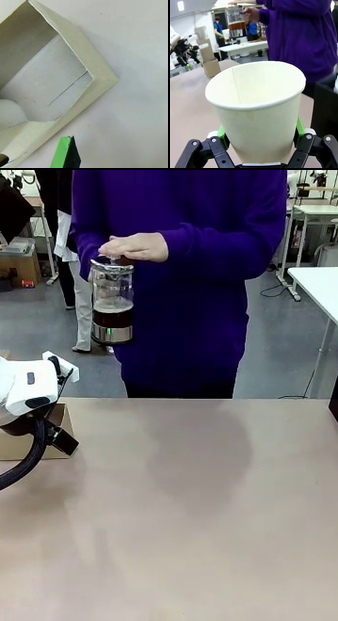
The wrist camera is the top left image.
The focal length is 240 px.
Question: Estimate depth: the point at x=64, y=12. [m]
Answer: 0.264 m

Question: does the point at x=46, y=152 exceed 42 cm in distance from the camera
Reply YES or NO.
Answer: NO

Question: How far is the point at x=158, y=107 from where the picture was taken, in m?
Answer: 0.225 m

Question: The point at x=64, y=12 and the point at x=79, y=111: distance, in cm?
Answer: 11.4 cm

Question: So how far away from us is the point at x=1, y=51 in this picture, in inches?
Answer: 8.7 in

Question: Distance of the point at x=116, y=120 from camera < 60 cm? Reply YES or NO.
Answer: YES

